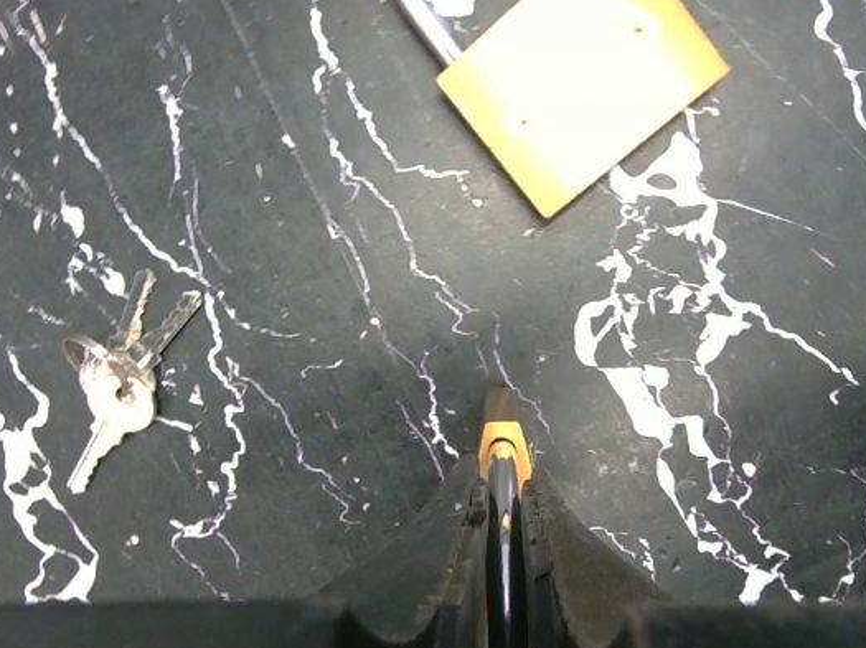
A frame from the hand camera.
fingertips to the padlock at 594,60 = 5 inches.
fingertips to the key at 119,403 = 5 inches.
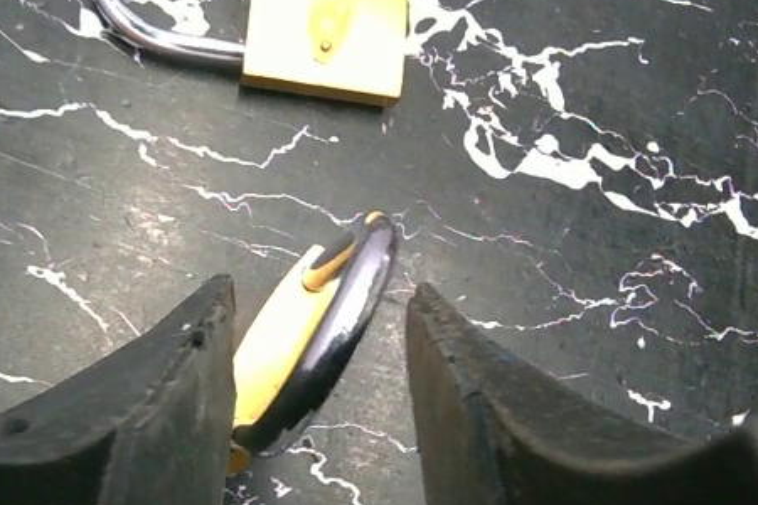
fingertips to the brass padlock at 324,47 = 4 inches.
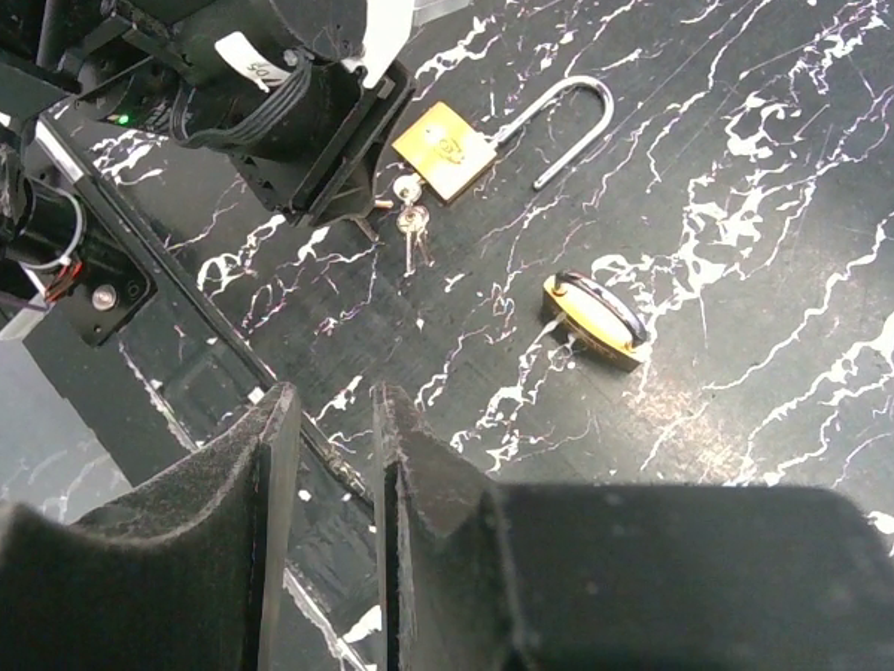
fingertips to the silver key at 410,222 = 12 inches.
